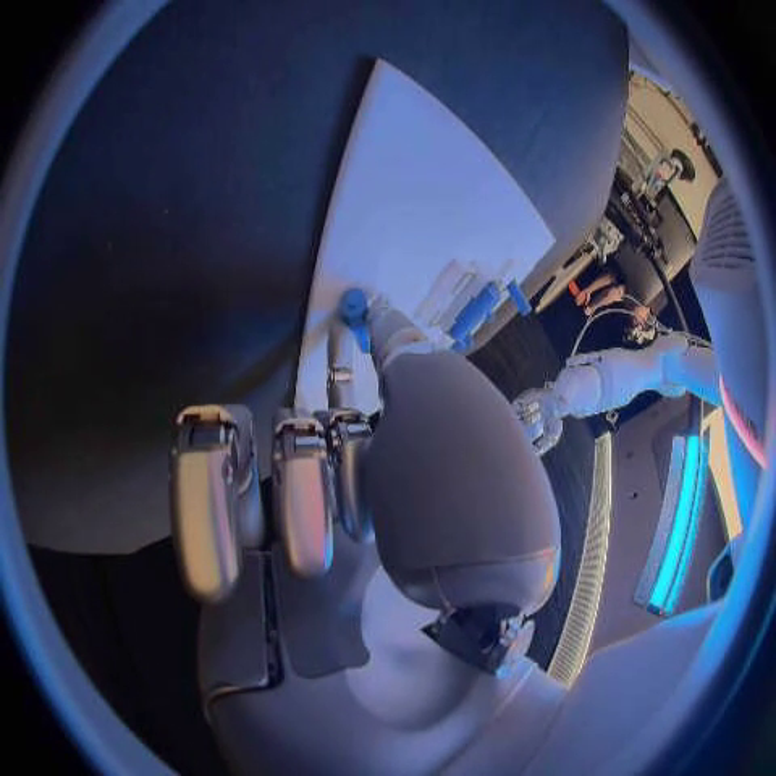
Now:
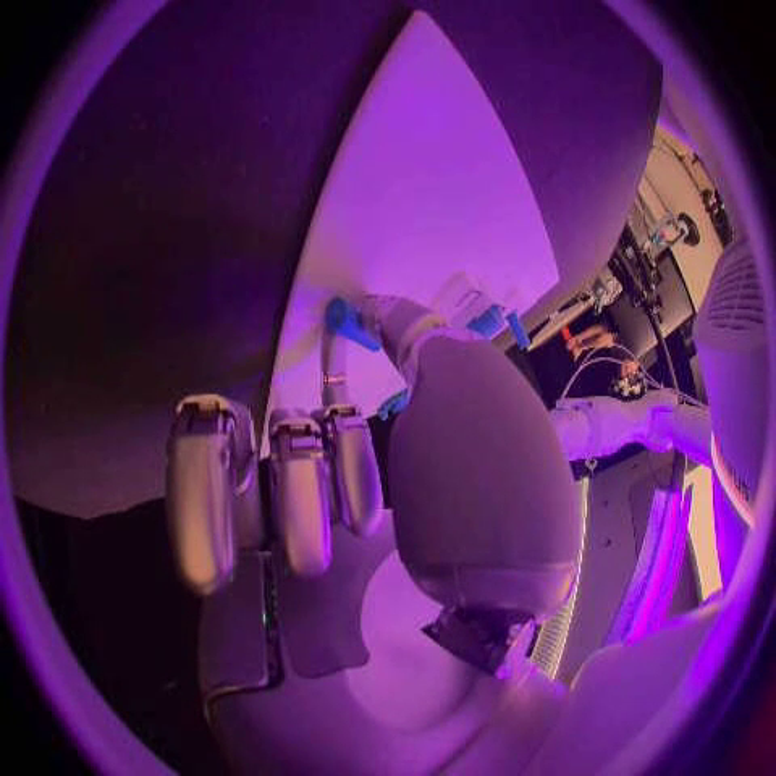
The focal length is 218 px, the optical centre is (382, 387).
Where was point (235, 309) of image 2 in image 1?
[261, 326]
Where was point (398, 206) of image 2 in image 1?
[390, 217]
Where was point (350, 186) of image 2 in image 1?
[348, 212]
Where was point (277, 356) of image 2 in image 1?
[299, 359]
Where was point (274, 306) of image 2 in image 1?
[294, 318]
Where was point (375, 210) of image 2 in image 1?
[372, 225]
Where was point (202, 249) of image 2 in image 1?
[232, 283]
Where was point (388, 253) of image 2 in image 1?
[387, 256]
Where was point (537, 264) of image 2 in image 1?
[528, 234]
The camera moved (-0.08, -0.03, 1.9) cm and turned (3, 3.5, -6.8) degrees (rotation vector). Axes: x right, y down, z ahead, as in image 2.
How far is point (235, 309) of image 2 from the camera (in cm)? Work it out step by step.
Same point in image 1: (261, 326)
Lens distortion: too large to triangulate
Depth by eye ≈ 8.5 cm
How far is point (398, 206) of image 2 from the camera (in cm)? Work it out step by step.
Same point in image 1: (390, 217)
Lens distortion: too large to triangulate
Depth by eye ≈ 7.9 cm
